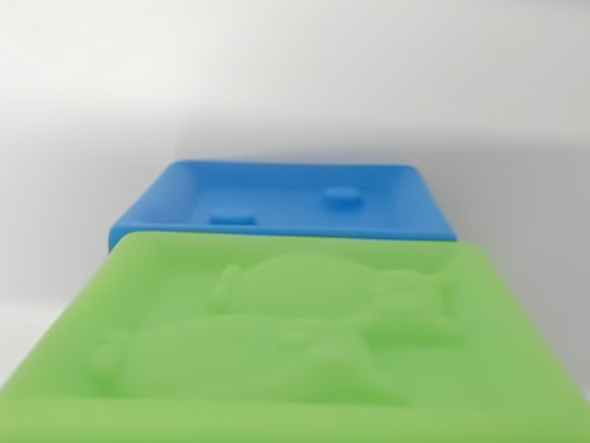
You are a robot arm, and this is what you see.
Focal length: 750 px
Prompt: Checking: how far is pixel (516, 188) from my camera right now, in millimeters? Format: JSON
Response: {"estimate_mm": 164}

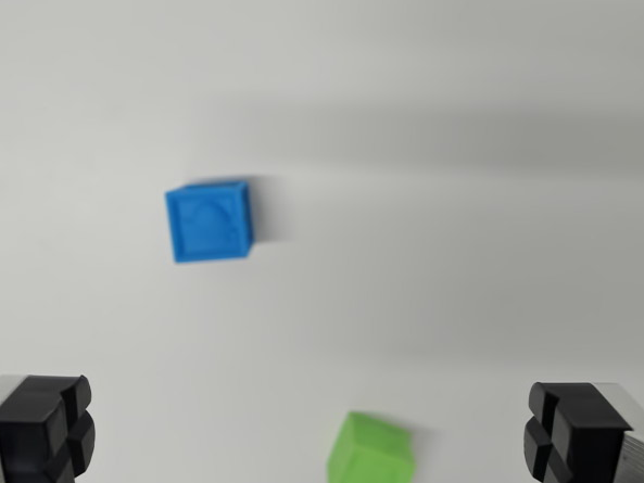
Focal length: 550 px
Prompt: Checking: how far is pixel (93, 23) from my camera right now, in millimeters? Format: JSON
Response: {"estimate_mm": 424}

